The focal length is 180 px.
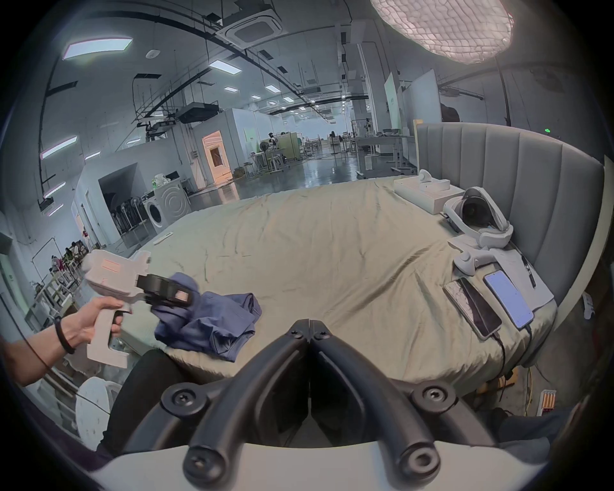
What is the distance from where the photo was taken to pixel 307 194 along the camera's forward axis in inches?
39.74

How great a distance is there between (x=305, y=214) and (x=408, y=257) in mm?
464

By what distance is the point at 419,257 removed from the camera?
40.8 cm

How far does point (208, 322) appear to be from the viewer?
11.16 inches

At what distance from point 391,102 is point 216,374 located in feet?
16.195

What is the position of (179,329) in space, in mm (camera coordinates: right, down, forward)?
(-255, 167, 281)

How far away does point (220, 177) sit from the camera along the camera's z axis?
6.511 metres

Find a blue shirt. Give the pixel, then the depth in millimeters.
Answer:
[211,324], 283 millimeters

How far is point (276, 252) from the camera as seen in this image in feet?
1.835

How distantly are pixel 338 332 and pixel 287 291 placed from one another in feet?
0.520

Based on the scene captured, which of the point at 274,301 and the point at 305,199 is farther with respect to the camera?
the point at 305,199

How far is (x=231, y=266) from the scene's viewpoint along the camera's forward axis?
53.8 cm

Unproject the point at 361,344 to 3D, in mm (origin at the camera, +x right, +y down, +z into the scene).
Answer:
(91, 166, 270)

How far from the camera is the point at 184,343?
28.9 centimetres

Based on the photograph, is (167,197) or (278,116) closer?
(167,197)

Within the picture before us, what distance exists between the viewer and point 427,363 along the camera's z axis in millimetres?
205

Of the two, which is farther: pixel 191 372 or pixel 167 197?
pixel 167 197

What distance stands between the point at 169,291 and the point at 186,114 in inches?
303.33
